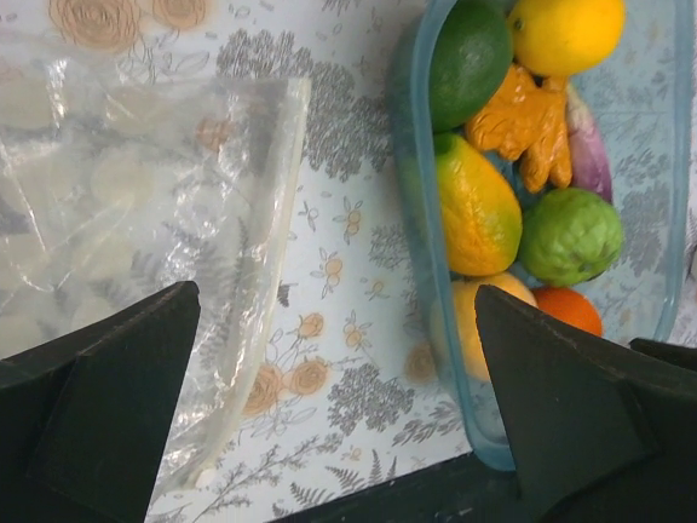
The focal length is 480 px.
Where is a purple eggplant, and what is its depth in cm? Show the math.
Location: (587, 148)
Edges: (569, 145), (603, 142)
Apparent size = √((603 − 569)² + (145 − 142)²) = 34 px
True size ≈ 2.7 cm
Distance = focal length × true size / apparent size = 480 × 2.7 / 34 = 38.1 cm
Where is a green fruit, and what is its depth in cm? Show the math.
Location: (571, 231)
Edges: (530, 271), (607, 203)
Apparent size = √((607 − 530)² + (271 − 203)²) = 103 px
True size ≈ 7.3 cm
Distance = focal length × true size / apparent size = 480 × 7.3 / 103 = 34.0 cm
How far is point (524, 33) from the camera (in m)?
0.320
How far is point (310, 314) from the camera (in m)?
0.327
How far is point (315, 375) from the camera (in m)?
0.341
